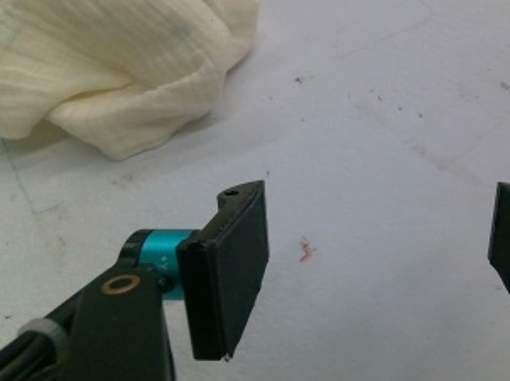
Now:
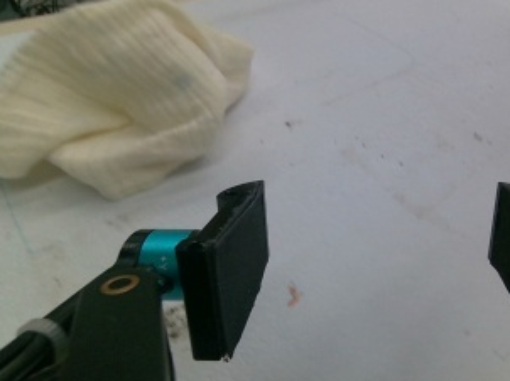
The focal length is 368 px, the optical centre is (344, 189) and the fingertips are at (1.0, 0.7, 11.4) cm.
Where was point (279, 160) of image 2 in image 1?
[289, 116]
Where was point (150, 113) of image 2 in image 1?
[150, 68]
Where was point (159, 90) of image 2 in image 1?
[158, 41]
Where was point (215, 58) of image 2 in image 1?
[217, 9]
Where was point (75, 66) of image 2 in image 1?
[69, 19]
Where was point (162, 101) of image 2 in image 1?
[162, 54]
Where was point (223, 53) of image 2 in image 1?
[226, 5]
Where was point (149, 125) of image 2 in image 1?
[150, 81]
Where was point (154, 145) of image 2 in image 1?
[155, 100]
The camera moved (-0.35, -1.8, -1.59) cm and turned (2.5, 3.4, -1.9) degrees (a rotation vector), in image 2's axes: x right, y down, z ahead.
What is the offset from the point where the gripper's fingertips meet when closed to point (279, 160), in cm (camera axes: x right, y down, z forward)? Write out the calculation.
Match in image 1: (289, 116)
Lens distortion: small
Corrected for the turn = (289, 116) rotated by (-2.5, -3.4, 1.9) degrees = (269, 130)
Disparity in y = 130 - 160 = -30 px
Pixels from centre = 130 - 189 = -59 px
Depth = (focal length × move down - pixels from centre × move ahead) / disparity = (368 × (-1.8) - (-59) × (-1.59)) / (-30) = (-662.4 - 93.81) / (-30) = -756.21 / (-30) = 25.2 cm
Right of the camera = (x - centre x) × depth / focal length = (279 - 344) × 25.2 / 368 = -4.5 cm
Down from the camera = (y - centre y) × depth / focal length = (160 - 189) × 25.2 / 368 = -2.0 cm
From the fingertips = (right, down, depth) - fingertips = (-4.5, -2.0, 25.2) - (1.0, 0.7, 11.4) = (-5.5, -2.7, 13.8) cm
Between the fingers? no
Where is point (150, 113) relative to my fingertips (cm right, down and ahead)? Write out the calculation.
Match in image 1: (150, 68)
Lens distortion: small
Corrected for the turn = (150, 68) rotated by (-2.5, -3.4, 1.9) degrees = (128, 75)
Disparity in y = 75 - 113 = -38 px
Pixels from centre = 75 - 189 = -114 px
Depth = (focal length × move down - pixels from centre × move ahead) / disparity = (368 × (-1.8) - (-114) × (-1.59)) / (-38) = (-662.4 - 181.26) / (-38) = -843.66 / (-38) = 22.2 cm
Right of the camera ≈ -11.9 cm
Down from the camera ≈ -4.6 cm
From the fingertips = (right, down, depth) - fingertips = (-11.9, -4.6, 22.2) - (1.0, 0.7, 11.4) = (-12.9, -5.3, 10.8) cm
Between the fingers? no
